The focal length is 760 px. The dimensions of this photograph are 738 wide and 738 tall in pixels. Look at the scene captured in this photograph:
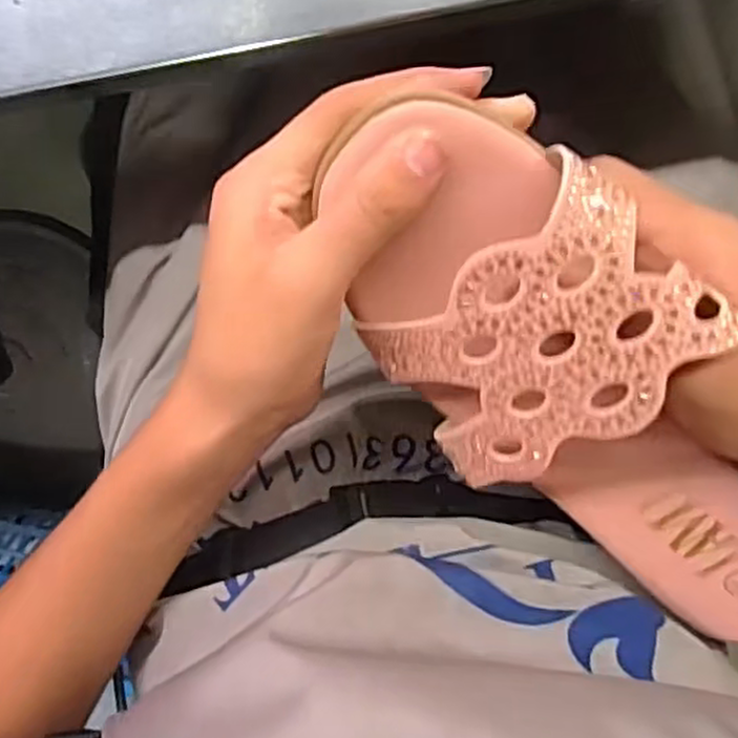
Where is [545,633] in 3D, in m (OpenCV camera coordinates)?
(0.061, 0.096, 0.298)

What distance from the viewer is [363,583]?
280 mm

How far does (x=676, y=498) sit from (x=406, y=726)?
0.152 meters

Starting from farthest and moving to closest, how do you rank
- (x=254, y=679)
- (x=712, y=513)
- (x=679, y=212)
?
(x=712, y=513) → (x=679, y=212) → (x=254, y=679)

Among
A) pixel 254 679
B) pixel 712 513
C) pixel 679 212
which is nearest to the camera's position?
pixel 254 679

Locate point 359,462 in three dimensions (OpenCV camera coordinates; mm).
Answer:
(-8, 45, 376)

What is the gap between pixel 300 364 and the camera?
0.838 ft

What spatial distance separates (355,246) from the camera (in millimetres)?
243

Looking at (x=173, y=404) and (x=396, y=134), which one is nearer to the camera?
(x=396, y=134)

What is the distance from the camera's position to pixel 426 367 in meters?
0.274

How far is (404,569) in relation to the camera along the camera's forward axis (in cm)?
28.9

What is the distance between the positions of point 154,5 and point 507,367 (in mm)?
194

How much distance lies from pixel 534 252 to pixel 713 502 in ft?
0.440

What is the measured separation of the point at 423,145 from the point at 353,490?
0.184 metres

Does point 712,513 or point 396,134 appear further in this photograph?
point 712,513

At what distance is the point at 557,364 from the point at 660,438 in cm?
6.8

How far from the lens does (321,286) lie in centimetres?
24.3

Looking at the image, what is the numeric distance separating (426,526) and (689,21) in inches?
12.22

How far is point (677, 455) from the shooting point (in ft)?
0.992

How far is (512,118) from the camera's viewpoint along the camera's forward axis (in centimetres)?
26.1

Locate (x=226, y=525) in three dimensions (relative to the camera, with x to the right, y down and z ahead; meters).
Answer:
(-0.077, 0.081, 0.395)

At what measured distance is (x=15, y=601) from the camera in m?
0.310
